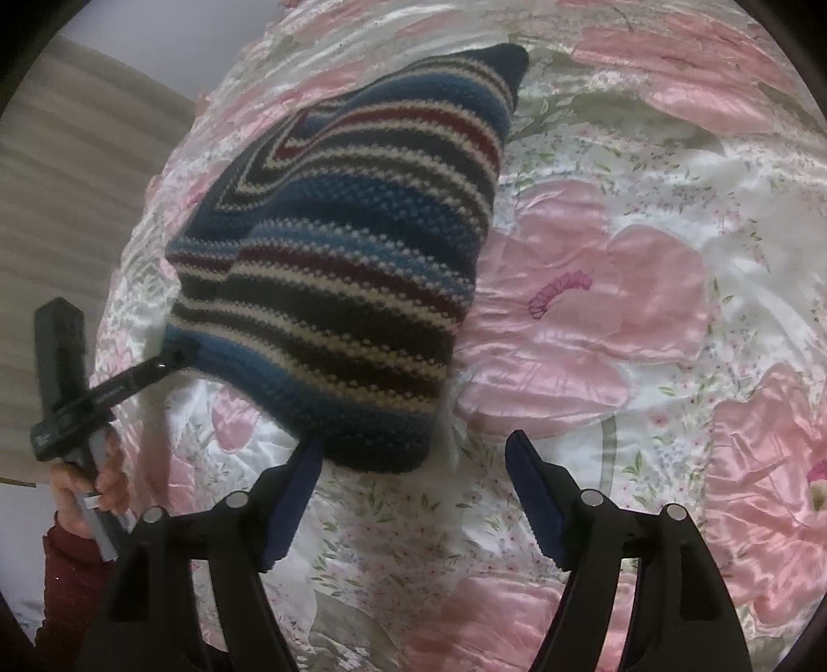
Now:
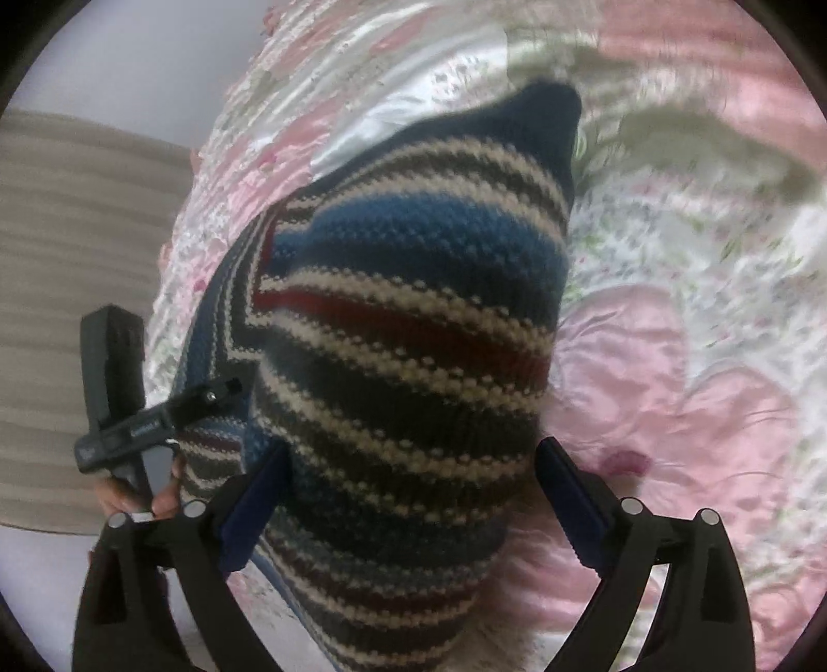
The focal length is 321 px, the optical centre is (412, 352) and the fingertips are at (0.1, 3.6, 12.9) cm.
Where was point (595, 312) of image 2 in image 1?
[544, 192]
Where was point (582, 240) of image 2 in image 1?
[538, 154]
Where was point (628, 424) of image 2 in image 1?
[572, 254]
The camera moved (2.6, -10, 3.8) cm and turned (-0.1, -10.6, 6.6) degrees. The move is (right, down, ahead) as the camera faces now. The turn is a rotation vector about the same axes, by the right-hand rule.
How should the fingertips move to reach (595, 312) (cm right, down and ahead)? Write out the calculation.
Match in image 1: (544, 192)
Lens distortion: too large to triangulate
Depth ≈ 12.2 cm
Right of the camera ≈ 7.9 cm
Down from the camera ≈ -1.8 cm
From the fingertips = (right, down, depth) − fingertips = (7.9, -1.8, 12.2) − (0.1, 3.6, 12.9) = (7.8, -5.4, -0.7) cm
If I closed now, would that point be between the fingertips? no
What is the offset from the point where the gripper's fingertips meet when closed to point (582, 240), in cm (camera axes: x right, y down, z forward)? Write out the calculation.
Match in image 1: (538, 154)
Lens distortion: too large to triangulate
Depth ≈ 12.5 cm
Right of the camera ≈ 7.8 cm
Down from the camera ≈ -5.2 cm
From the fingertips = (right, down, depth) − fingertips = (7.8, -5.2, 12.5) − (0.1, 3.6, 12.9) = (7.7, -8.8, -0.4) cm
If I closed now, would that point be between the fingertips? no
